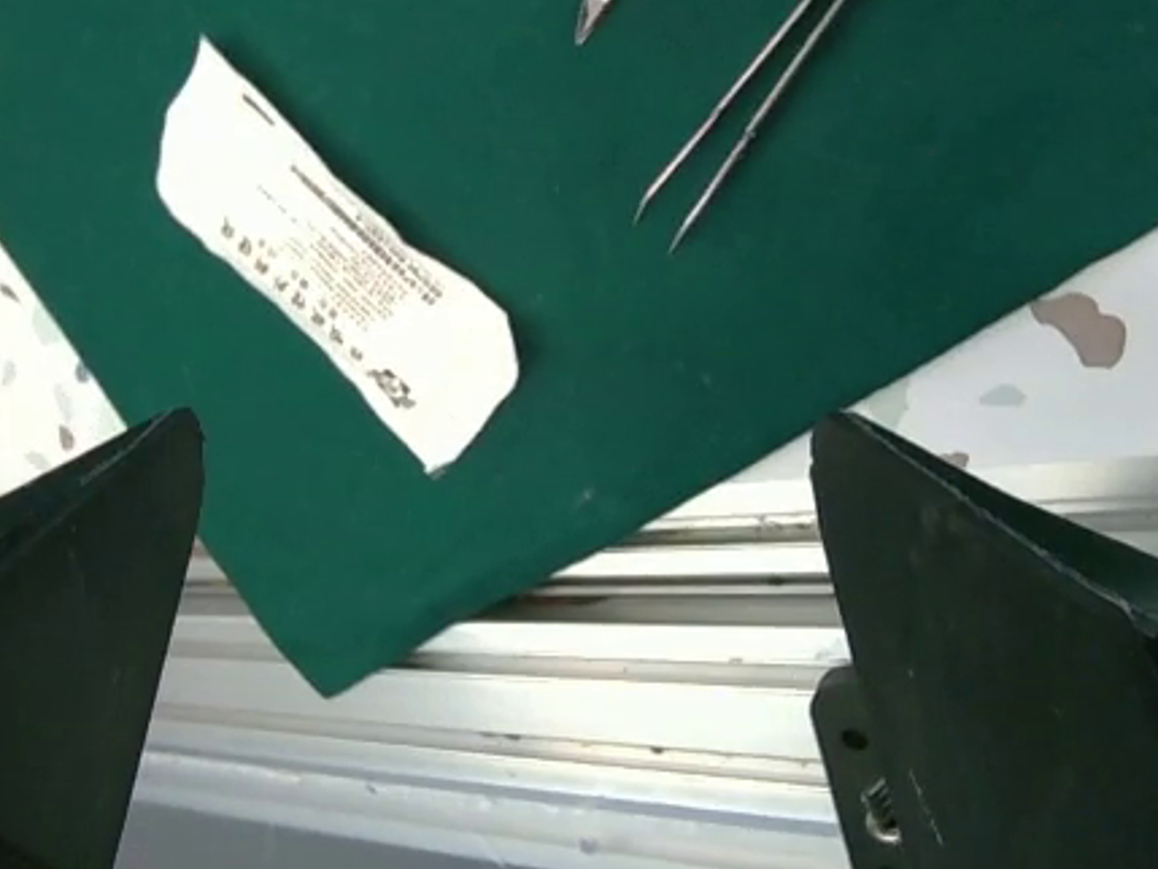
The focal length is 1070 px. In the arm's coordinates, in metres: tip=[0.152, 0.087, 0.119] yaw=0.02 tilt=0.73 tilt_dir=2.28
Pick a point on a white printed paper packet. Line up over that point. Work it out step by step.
White printed paper packet: at (406, 330)
Going straight down, the gripper lands at: (749, 249)
Error right in the image ≈ -0.095 m
Error up in the image ≈ -0.037 m
Image right, in the arm's axes = (cos(yaw), sin(yaw)) = (cos(0.02), sin(0.02)) = (1.000, 0.020)
Image up, in the arm's axes = (-sin(yaw), cos(yaw)) = (-0.020, 1.000)
Move = error right × image right + error up × image up = -0.095 × (1.000, 0.020) + (-0.037) × (-0.020, 1.000) = (-0.094, -0.039) m
New position = tip + move = (0.152, 0.087) + (-0.094, -0.039) = (0.058, 0.048) m
Distance to move = √((-0.094)² + (-0.039)²) = 0.102 m
Lined up before moving (within 0.02 m)? 0.102 ≥ 0.02, so no
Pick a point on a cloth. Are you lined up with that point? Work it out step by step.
Cloth: at (1108, 20)
Going straight down, the gripper lands at: (749, 249)
Error right in the image ≈ 0.064 m
Error up in the image ≈ 0.053 m
Image right, in the arm's axes = (cos(yaw), sin(yaw)) = (cos(0.02), sin(0.02)) = (1.000, 0.020)
Image up, in the arm's axes = (-sin(yaw), cos(yaw)) = (-0.020, 1.000)
Move = error right × image right + error up × image up = 0.064 × (1.000, 0.020) + 0.053 × (-0.020, 1.000) = (0.063, 0.054) m
New position = tip + move = (0.152, 0.087) + (0.063, 0.054) = (0.215, 0.141) m
Distance to move = √(0.063² + 0.054²) = 0.083 m
Lined up (within 0.02 m)? 0.083 ≥ 0.02, so no
